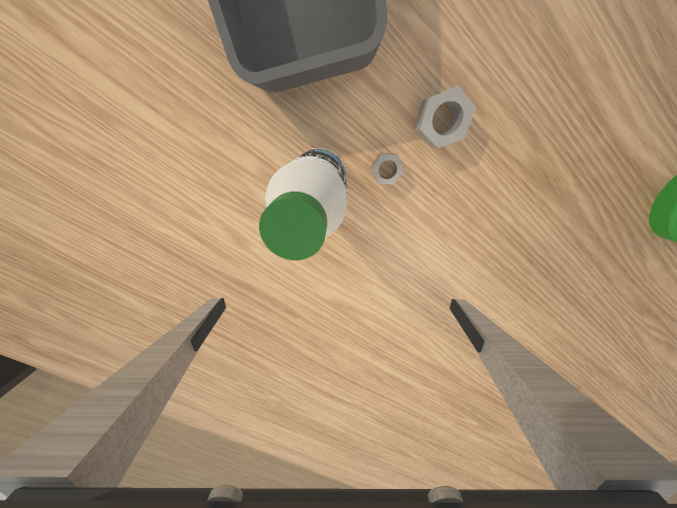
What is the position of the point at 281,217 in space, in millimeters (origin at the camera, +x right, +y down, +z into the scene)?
(-25, -16, 105)

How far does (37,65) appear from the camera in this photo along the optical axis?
0.199m

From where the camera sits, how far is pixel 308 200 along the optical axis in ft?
0.347

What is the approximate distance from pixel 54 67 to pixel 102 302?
0.260m

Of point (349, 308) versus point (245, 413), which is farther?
point (245, 413)

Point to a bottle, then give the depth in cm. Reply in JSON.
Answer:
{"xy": [299, 212], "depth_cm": 10.4}

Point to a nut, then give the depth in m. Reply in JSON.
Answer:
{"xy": [395, 171], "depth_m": 0.224}

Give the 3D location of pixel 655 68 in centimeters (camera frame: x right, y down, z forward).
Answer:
(25.2, -14.8, 19.1)

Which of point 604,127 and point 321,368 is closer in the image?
point 604,127

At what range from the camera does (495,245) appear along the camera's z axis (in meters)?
0.266

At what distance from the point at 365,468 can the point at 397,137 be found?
64.1 centimetres

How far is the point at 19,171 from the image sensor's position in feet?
0.789

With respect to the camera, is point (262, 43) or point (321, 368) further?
point (321, 368)

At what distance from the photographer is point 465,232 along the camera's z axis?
260 mm

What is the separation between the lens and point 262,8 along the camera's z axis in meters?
0.178

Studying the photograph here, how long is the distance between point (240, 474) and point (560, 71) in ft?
9.801

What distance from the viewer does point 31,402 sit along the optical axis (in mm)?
1649

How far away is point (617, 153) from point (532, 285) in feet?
0.486

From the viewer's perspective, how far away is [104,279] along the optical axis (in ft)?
0.985
